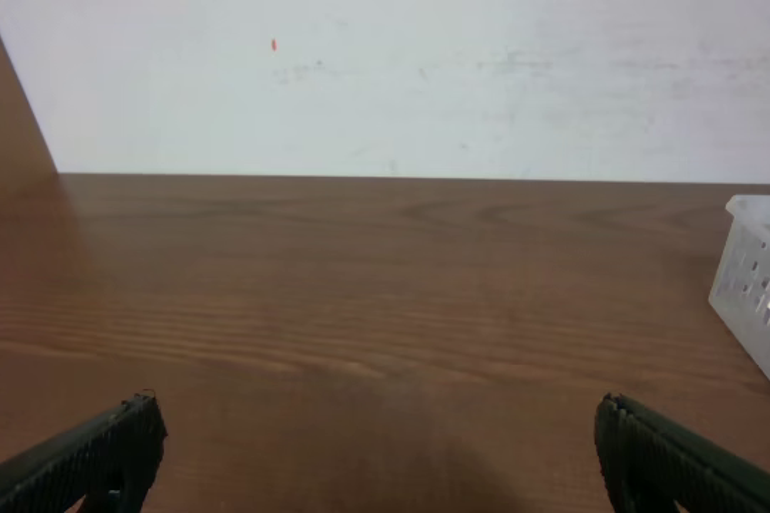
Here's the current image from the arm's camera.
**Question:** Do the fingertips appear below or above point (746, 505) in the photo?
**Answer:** above

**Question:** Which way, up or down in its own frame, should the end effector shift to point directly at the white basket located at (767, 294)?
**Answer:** down

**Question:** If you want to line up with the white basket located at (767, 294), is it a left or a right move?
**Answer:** right

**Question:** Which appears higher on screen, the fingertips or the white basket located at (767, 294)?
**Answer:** the white basket located at (767, 294)

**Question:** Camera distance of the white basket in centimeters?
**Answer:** 30.0

